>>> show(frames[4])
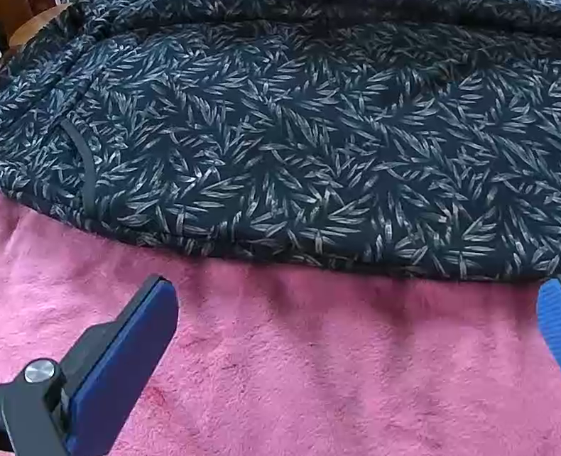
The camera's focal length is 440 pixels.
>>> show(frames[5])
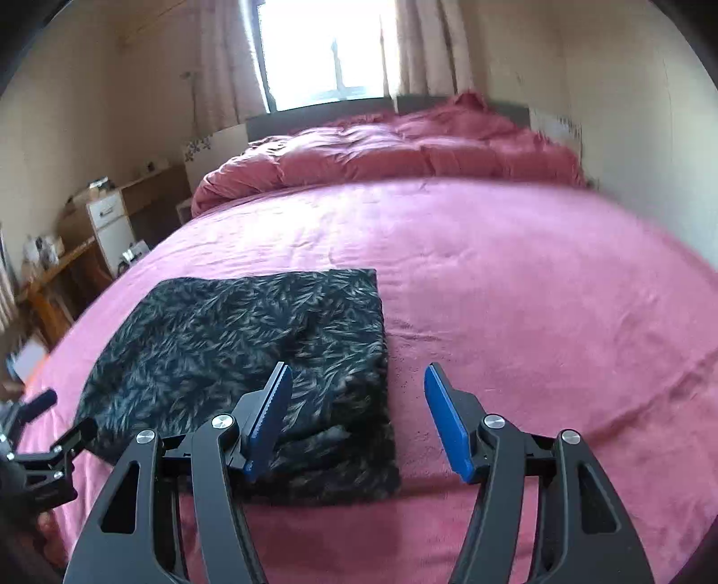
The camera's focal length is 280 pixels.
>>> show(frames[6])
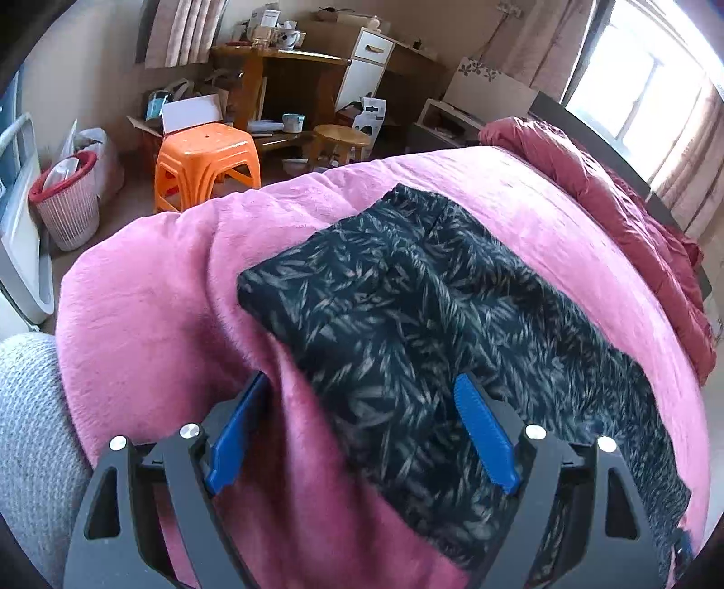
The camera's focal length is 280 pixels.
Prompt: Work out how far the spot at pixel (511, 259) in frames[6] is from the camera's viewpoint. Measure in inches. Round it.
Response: about 7 inches

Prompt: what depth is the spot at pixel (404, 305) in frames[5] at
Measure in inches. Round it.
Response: about 12 inches

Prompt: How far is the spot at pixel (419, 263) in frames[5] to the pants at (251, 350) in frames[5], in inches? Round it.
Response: about 10 inches

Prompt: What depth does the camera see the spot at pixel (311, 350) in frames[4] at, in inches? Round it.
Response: about 7 inches

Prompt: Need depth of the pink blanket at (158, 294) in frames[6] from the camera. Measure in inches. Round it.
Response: about 4 inches

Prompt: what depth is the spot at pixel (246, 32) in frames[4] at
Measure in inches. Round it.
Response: about 12 inches

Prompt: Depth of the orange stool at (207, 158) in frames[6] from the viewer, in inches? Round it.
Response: about 21 inches

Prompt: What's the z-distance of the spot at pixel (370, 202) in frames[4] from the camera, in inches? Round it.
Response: about 8 inches

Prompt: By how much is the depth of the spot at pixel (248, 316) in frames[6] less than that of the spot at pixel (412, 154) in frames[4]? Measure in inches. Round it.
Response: 4 inches

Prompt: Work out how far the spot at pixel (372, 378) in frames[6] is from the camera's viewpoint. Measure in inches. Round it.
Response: about 4 inches

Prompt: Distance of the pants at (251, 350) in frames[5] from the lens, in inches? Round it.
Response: about 8 inches

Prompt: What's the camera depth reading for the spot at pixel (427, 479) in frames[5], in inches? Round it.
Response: about 6 inches

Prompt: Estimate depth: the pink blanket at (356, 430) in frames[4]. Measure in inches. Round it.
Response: about 6 inches

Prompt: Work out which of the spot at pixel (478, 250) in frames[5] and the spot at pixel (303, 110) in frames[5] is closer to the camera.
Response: the spot at pixel (478, 250) in frames[5]

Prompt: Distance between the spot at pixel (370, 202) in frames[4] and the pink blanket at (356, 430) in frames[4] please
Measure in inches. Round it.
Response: about 4 inches

